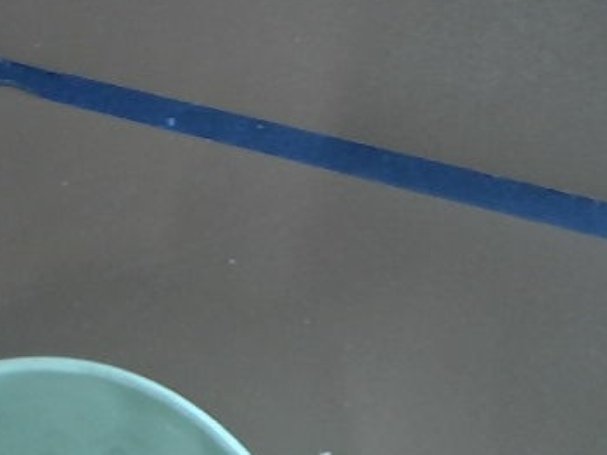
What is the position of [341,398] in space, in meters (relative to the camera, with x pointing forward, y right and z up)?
(0.228, 0.011, -0.048)

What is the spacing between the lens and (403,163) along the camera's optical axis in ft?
0.78

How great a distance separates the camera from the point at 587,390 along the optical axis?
22.2cm

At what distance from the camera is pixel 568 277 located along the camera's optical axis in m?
0.23

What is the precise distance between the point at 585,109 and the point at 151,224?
0.13 m

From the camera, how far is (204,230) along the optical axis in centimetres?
24.0

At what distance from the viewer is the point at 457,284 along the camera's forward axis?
230 millimetres

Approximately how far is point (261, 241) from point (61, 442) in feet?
0.27

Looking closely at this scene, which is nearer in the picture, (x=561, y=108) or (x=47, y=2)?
(x=561, y=108)

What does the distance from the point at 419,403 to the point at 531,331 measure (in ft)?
0.12

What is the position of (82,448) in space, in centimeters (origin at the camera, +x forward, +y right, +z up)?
(23.0, -6.4, -6.4)

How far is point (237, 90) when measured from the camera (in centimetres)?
24.6

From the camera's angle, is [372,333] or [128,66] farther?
[128,66]

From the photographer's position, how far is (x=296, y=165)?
0.24 m

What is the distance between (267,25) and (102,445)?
13.5 cm

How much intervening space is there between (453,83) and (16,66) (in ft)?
0.46

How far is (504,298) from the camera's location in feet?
0.75

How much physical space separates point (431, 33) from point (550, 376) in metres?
0.10

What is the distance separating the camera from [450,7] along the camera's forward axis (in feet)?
0.80

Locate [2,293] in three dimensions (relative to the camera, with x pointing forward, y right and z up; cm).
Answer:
(24.4, -9.3, -2.0)
